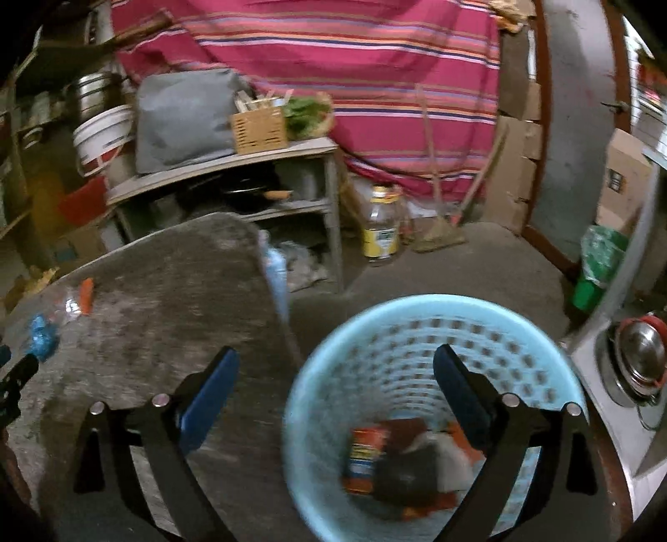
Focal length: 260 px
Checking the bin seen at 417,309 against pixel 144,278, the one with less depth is the bin seen at 417,309.
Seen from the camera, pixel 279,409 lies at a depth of 17.1 cm.
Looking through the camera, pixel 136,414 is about 5.5 cm away.
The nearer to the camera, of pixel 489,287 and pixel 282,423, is pixel 282,423.
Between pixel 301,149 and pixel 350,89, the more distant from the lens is pixel 350,89.
